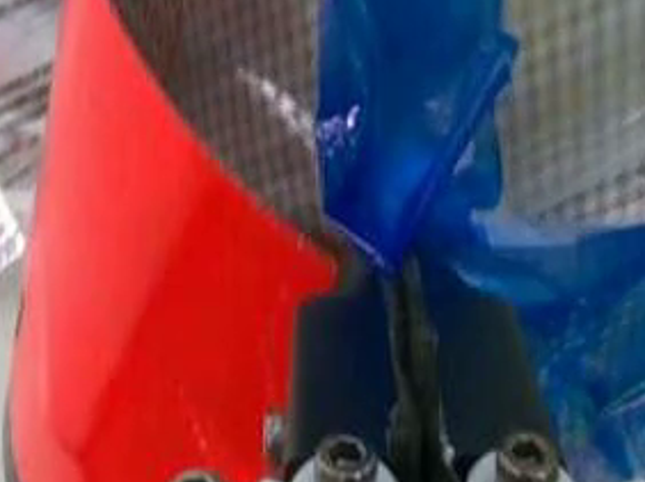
<question>Which of the spot at (x=360, y=295) or the trash bin at (x=138, y=247) is the shorter distance from the camera?</question>
<answer>spot at (x=360, y=295)</answer>
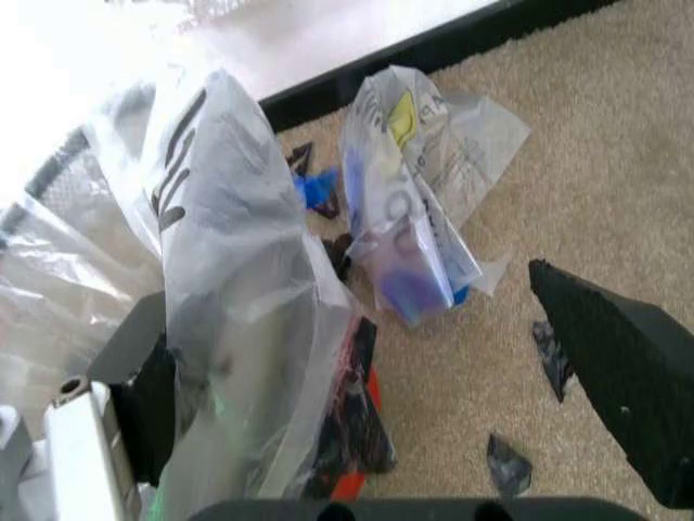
<question>Which of the crumpled bag at (x=418, y=217) or the spot at (x=432, y=178) is the shorter distance from the camera?</question>
<answer>crumpled bag at (x=418, y=217)</answer>
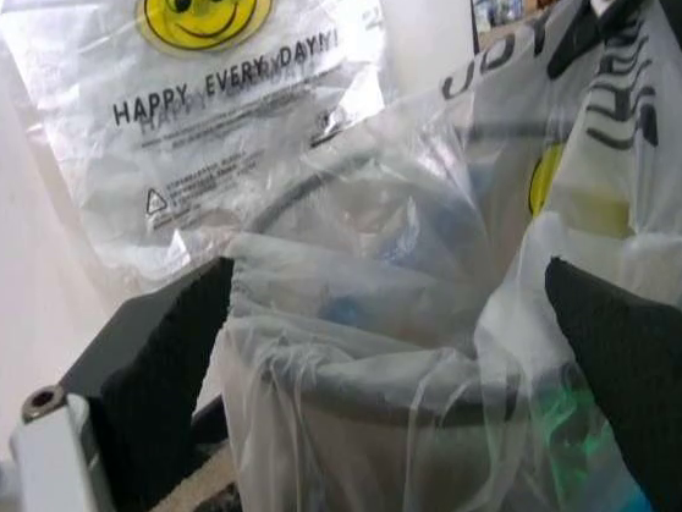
<question>Which of the spot at (x=138, y=29) or the spot at (x=190, y=307) is the shorter distance from the camera?</question>
<answer>spot at (x=190, y=307)</answer>
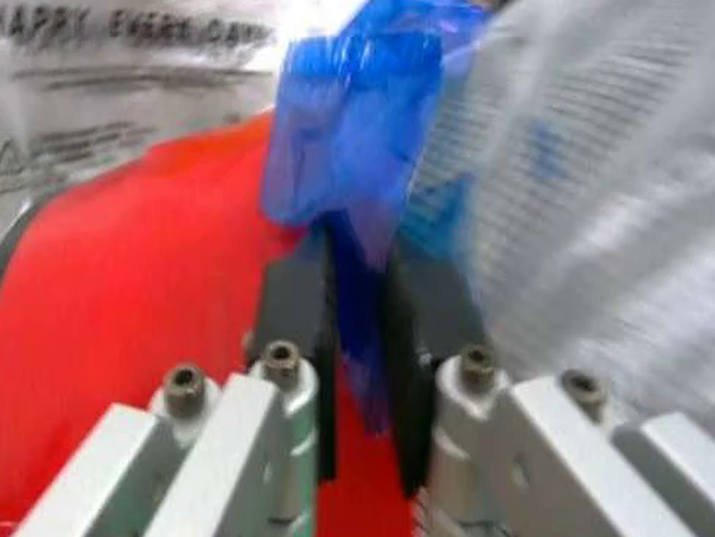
<question>Which of the spot at (x=137, y=21) or the spot at (x=257, y=33) is the shorter distance from the camera?</question>
<answer>spot at (x=137, y=21)</answer>
